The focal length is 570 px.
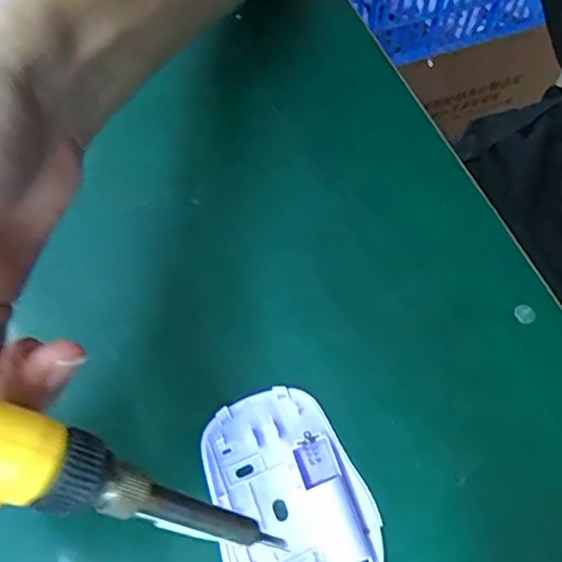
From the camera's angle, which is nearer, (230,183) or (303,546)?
(303,546)

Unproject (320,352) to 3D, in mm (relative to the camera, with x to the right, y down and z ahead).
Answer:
(21, 36, 281)

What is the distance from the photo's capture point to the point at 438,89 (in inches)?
38.13

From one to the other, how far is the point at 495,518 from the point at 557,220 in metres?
0.218

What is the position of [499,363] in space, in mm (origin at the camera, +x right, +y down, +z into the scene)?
(108, 40, 269)

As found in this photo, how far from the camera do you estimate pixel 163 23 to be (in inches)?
9.88

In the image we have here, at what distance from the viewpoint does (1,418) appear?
13.4 centimetres

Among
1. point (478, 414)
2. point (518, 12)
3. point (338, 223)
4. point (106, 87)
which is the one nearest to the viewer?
point (106, 87)

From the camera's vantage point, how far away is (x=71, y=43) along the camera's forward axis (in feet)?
0.655

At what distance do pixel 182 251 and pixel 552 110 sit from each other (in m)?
0.272

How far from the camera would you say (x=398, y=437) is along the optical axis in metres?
0.254

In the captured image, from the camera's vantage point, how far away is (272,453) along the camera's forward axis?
24.9cm

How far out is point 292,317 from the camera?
29.4 cm

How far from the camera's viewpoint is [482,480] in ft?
0.794

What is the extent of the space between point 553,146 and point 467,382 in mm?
208

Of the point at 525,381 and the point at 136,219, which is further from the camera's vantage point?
the point at 136,219

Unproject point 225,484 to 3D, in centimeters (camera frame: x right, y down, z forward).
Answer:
(-2.2, 8.5, 24.3)

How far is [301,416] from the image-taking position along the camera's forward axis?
25.5 cm

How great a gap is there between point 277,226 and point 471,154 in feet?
0.587

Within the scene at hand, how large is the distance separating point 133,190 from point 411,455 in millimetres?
193

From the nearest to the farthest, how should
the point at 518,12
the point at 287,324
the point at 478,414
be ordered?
the point at 478,414, the point at 287,324, the point at 518,12

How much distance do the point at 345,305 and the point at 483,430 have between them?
0.298 ft

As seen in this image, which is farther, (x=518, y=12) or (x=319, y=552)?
(x=518, y=12)
